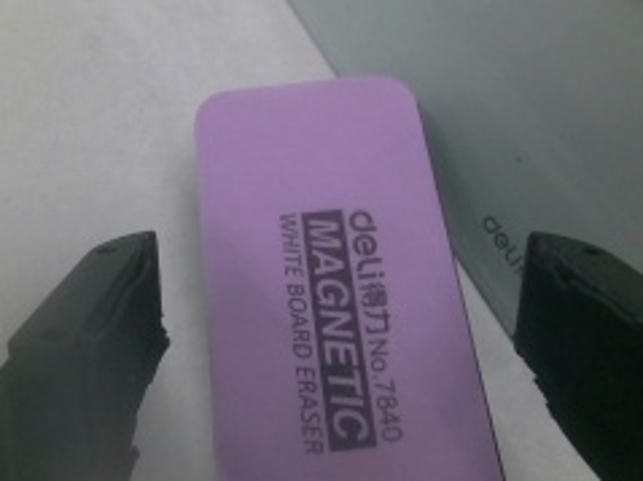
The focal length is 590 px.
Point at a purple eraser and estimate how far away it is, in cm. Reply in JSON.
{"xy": [361, 468], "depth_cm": 10.1}
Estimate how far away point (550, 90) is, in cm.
11.4
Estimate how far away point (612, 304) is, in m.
0.073
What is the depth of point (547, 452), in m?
0.128
